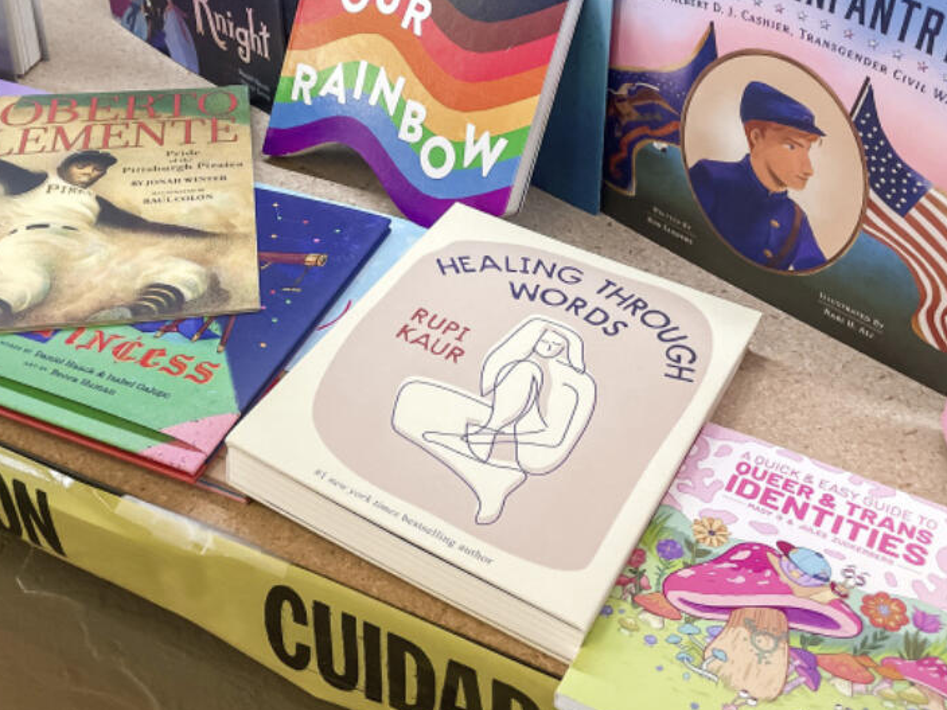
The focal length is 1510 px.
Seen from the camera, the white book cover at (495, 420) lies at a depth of 74.6 centimeters.
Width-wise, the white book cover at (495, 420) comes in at 22.1 centimeters.
